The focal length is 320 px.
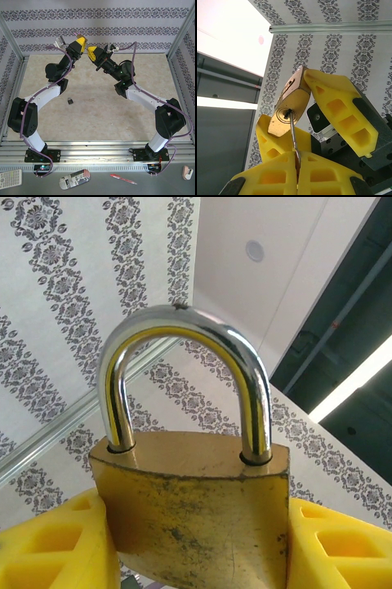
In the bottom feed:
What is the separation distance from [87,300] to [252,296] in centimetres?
186.1

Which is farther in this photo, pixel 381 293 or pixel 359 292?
pixel 381 293

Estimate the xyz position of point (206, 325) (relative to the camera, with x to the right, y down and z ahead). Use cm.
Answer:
(0.2, -1.5, 7.0)

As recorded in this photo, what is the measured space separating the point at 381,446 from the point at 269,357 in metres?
1.482

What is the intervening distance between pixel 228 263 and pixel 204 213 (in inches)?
13.61

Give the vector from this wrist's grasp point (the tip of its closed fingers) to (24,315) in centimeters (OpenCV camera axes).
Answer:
(-26.6, -15.6, 40.3)

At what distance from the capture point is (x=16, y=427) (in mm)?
668

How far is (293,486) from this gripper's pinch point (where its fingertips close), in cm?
73.5

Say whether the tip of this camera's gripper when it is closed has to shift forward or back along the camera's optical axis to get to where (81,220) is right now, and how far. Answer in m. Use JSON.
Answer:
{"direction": "forward", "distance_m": 0.366}

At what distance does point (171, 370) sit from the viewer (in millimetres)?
866

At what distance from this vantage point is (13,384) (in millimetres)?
579

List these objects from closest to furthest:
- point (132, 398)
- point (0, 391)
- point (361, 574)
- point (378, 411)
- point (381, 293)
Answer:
point (361, 574) → point (0, 391) → point (132, 398) → point (381, 293) → point (378, 411)

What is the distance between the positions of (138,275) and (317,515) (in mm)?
638

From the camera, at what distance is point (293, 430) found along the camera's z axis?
32.30 inches

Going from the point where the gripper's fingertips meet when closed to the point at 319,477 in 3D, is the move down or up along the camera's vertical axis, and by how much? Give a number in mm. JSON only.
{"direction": "down", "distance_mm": 171}

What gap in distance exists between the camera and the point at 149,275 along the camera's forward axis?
66.6 centimetres

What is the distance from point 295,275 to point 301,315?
0.279 metres

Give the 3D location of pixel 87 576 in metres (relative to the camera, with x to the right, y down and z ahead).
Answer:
(-0.021, 0.036, 0.063)

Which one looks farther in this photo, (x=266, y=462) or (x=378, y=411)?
(x=378, y=411)

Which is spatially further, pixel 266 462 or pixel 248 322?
pixel 248 322

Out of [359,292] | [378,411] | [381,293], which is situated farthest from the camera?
[378,411]

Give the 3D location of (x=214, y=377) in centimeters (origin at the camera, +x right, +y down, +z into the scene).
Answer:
(4.9, -4.1, 86.7)

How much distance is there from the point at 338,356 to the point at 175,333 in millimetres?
2641

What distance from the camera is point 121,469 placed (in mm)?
77

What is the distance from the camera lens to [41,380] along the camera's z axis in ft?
2.061

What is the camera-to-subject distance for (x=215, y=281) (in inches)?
96.05

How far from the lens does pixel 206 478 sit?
0.229ft
